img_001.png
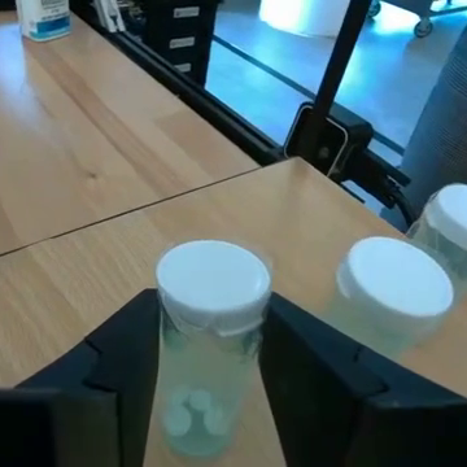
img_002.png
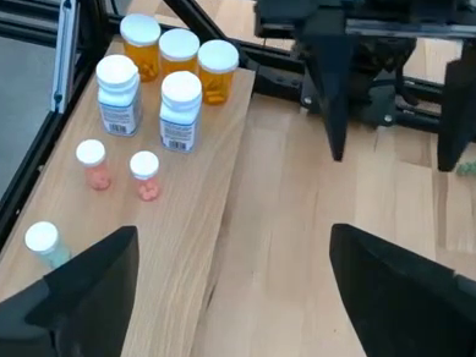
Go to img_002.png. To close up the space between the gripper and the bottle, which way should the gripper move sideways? left
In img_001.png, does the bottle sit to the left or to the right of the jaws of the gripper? right
